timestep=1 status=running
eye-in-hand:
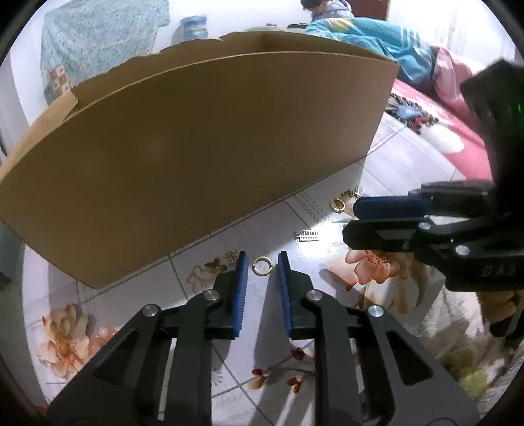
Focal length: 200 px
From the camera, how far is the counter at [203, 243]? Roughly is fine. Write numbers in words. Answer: five inches
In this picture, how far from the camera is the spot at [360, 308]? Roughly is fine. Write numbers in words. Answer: four inches
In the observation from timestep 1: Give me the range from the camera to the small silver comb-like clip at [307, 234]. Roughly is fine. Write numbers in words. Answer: six inches
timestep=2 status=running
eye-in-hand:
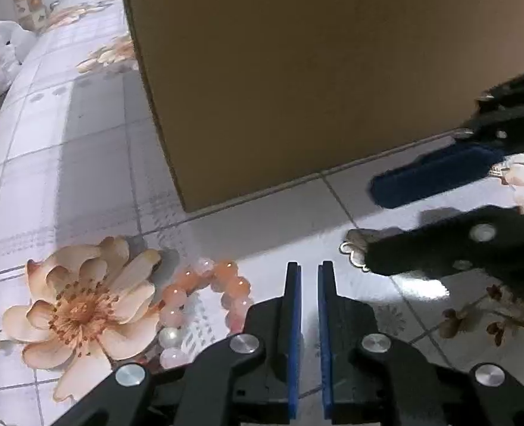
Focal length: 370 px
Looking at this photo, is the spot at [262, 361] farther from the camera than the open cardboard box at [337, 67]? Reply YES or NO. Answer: NO
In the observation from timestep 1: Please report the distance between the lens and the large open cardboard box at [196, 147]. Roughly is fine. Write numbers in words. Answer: three inches
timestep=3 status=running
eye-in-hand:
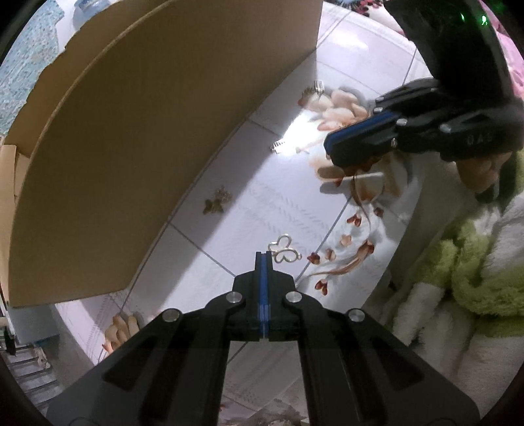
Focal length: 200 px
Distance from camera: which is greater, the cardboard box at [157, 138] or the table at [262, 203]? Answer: the table
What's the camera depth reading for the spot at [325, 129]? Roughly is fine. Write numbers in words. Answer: six inches
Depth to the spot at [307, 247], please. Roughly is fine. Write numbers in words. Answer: five inches
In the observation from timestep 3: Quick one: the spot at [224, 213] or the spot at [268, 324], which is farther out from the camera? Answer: the spot at [224, 213]
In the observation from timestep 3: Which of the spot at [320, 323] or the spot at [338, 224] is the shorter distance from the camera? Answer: the spot at [320, 323]
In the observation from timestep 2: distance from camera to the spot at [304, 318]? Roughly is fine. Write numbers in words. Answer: six inches
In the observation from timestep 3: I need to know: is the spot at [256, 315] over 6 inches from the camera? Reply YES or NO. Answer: NO
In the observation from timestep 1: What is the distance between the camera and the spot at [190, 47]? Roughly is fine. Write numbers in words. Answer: eight inches
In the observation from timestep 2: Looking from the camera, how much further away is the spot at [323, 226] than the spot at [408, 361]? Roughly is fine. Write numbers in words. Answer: four inches
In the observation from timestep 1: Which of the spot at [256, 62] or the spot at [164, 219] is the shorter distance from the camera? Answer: the spot at [256, 62]
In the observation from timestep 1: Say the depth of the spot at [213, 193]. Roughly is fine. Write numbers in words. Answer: four inches
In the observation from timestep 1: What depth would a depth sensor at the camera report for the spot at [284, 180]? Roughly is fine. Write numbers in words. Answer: six inches
